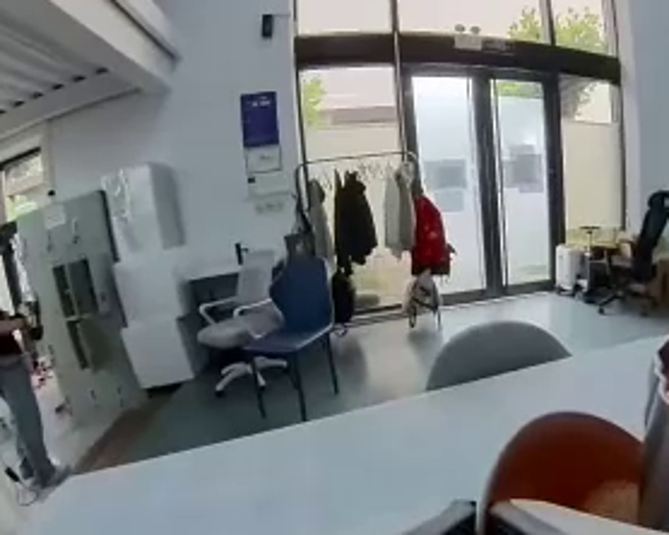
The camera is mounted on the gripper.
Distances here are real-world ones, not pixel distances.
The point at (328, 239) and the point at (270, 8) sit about 2.12m from each other.
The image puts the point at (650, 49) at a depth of 2.78m.
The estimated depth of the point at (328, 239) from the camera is 3.08m.
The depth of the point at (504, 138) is 3.35m.
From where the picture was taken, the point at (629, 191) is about 3.17m away.
